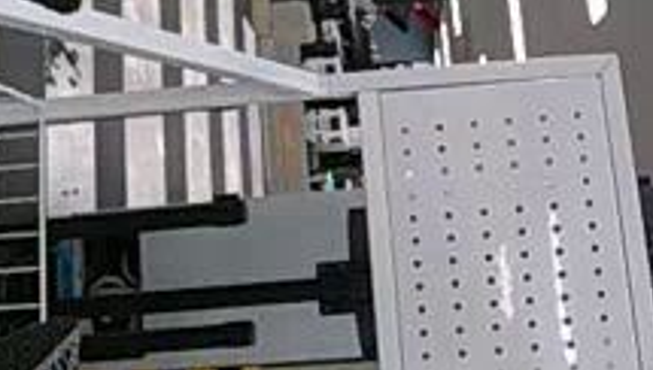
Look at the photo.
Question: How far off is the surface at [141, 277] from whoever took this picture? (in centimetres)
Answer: Depth: 229.0 centimetres.

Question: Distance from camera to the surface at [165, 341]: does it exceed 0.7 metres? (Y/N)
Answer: Y

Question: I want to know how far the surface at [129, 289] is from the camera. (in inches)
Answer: 89.5 inches, roughly.

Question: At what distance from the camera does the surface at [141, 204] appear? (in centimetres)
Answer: Around 341.3 centimetres.

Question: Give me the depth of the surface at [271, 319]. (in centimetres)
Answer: I'd say 220.6 centimetres.

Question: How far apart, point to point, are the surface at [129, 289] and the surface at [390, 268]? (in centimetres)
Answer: 196.8 centimetres or so.

